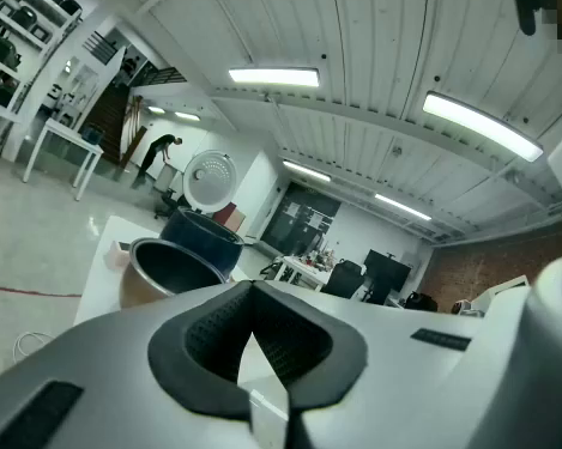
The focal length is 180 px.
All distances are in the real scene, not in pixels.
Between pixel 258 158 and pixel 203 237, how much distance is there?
365.2cm

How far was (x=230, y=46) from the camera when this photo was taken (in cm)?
162.6

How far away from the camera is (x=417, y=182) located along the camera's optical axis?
9.515 feet

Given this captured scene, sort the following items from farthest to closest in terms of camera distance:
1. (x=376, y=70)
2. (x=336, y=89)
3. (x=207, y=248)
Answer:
(x=336, y=89)
(x=376, y=70)
(x=207, y=248)

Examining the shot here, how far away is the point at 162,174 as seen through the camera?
368.9cm

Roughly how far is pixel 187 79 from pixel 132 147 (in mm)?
2494

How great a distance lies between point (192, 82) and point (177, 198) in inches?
92.27

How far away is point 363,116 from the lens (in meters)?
1.959

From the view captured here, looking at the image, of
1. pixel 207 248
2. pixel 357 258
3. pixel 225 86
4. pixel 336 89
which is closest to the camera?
pixel 207 248

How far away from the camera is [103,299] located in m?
0.262

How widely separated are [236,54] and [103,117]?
4.289 m

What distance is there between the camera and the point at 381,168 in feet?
10.166

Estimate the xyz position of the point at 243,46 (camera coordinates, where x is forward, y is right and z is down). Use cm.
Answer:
(158.3, -38.7, -224.9)

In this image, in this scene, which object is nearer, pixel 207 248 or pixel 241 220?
pixel 207 248

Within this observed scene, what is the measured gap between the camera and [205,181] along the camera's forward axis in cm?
66.9

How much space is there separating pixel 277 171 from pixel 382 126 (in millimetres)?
3225

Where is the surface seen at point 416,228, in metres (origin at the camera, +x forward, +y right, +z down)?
(4.442, 3.617, 0.206)

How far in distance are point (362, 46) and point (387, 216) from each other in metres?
4.334

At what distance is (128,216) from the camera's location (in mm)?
2192

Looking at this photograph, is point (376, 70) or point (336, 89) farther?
point (336, 89)

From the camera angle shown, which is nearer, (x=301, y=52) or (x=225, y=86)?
(x=301, y=52)

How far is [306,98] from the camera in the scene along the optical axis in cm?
220.7

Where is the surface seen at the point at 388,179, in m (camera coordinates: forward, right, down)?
(3.334, 2.161, -0.828)
